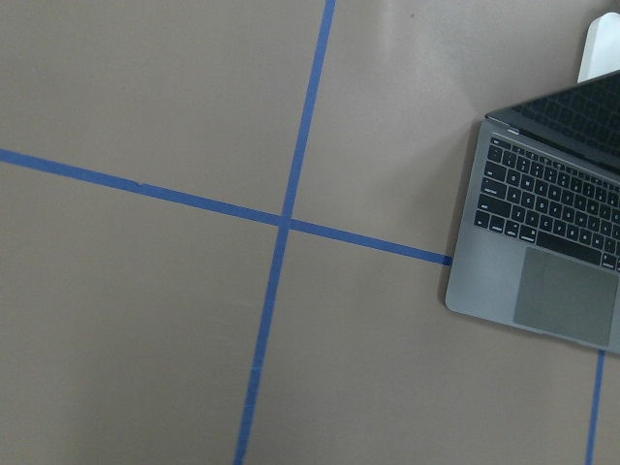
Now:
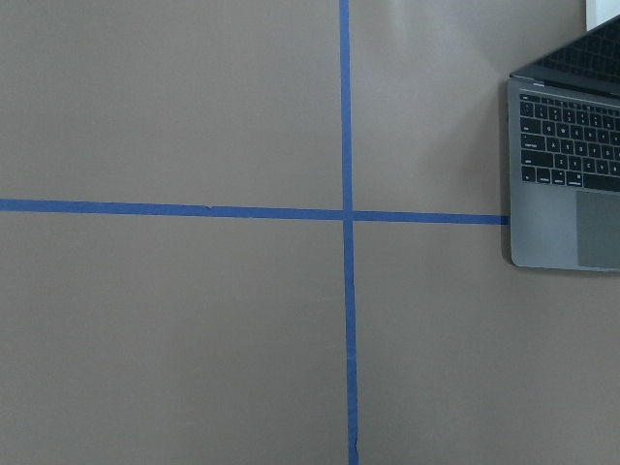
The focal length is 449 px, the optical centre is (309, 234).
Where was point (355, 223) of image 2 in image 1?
[290, 231]
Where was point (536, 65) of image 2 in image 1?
[514, 111]
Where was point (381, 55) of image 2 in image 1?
[357, 67]
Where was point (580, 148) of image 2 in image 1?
[541, 205]
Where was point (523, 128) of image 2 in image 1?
[487, 172]
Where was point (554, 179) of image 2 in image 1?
[507, 230]
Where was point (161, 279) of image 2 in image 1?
[70, 247]
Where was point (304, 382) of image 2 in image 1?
[199, 384]
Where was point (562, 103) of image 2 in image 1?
[533, 155]
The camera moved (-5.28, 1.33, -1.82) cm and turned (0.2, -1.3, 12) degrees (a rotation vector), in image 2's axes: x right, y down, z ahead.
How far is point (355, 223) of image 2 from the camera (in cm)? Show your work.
Match in image 1: (290, 231)
Lens distortion: small
Without the rotation = (290, 231) rotated by (-0.2, 1.3, -12) degrees = (300, 236)
Shift in x = 300 - 355 = -55 px
Pixels from centre = 300 - 309 = -9 px
Depth = (focal length * move right - pixels from centre * move ahead) / shift = (449 * (-5.28) - (-9) * (-1.82)) / (-55) = (-2370.72 - 16.38) / (-55) = -2387.1 / (-55) = 43.4 cm
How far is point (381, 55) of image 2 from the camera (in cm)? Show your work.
Match in image 1: (357, 67)
Lens distortion: small
Without the rotation = (357, 67) rotated by (-0.2, 1.3, -12) degrees = (332, 61)
Shift in x = 332 - 381 = -49 px
Pixels from centre = 332 - 309 = 23 px
Depth = (focal length * move right - pixels from centre * move ahead) / shift = (449 * (-5.28) - 23 * (-1.82)) / (-49) = (-2370.72 - (-41.86)) / (-49) = -2328.86 / (-49) = 47.5 cm
